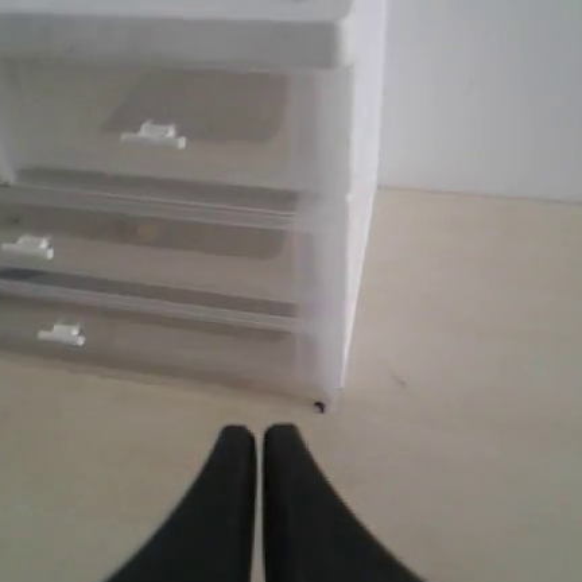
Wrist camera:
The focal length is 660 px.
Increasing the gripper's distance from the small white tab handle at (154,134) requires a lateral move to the right.
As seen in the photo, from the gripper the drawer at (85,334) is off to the left.
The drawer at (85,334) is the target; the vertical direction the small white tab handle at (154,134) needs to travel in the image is down.
